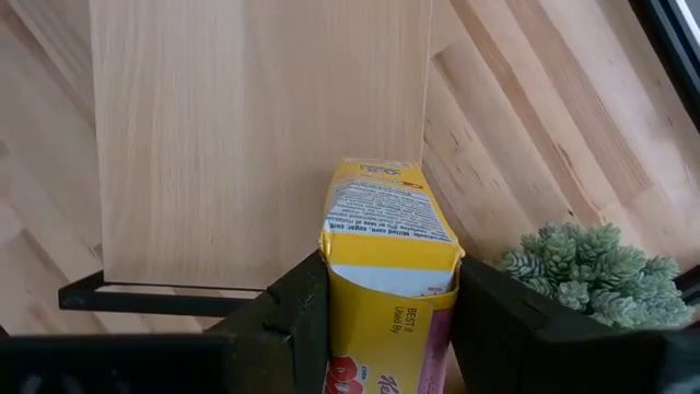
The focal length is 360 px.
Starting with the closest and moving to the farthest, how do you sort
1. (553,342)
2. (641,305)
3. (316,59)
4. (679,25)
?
1. (553,342)
2. (316,59)
3. (641,305)
4. (679,25)

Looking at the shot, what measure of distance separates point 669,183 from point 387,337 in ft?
1.365

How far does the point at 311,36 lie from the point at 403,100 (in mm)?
64

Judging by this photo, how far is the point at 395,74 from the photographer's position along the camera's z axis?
8.07 inches

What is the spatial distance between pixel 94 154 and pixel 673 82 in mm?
582

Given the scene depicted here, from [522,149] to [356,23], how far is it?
0.765 ft

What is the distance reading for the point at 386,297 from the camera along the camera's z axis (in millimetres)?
81

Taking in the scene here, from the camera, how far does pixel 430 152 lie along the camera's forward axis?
359 mm

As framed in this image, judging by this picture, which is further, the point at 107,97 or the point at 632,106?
the point at 632,106

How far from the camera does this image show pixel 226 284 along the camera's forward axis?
22.3 cm

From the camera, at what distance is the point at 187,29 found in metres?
0.204

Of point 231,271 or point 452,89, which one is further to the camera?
point 452,89

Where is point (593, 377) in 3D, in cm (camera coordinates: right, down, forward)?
(3.0, 2.3, 4.5)

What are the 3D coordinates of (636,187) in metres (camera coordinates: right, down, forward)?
(0.285, -0.011, 0.358)

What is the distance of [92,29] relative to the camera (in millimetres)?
206

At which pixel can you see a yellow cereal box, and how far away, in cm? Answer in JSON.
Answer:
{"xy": [385, 252], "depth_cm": 8.5}

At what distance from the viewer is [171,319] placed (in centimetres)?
38.2

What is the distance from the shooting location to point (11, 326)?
38.7cm
